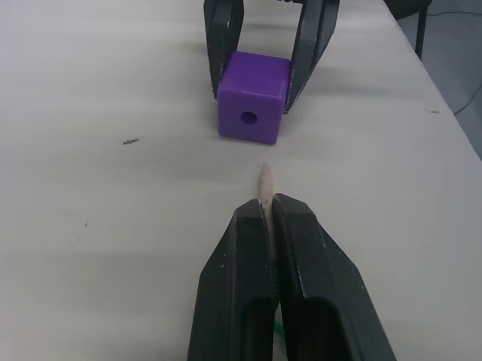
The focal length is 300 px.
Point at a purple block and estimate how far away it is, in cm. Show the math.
Location: (253, 86)
Edge pixels: (218, 91), (285, 102)
Size in pixels = √((285 − 218)² + (102 − 91)²) = 68 px
True size ≈ 2.9 cm
Distance from the camera = focal length × true size ÷ size in pixels = 300 × 2.9 ÷ 68 = 12.8 cm
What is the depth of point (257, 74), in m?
0.132
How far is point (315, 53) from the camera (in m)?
0.131
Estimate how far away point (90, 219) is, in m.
0.115
